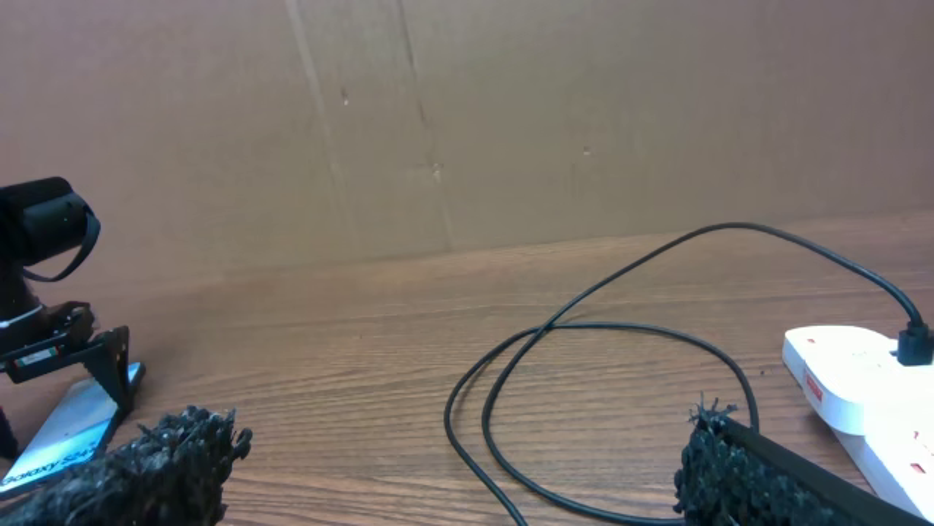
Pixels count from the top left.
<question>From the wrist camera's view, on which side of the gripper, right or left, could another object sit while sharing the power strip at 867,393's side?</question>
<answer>Right.</answer>
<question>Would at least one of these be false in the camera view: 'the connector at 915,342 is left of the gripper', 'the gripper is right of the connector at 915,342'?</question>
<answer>Yes.</answer>
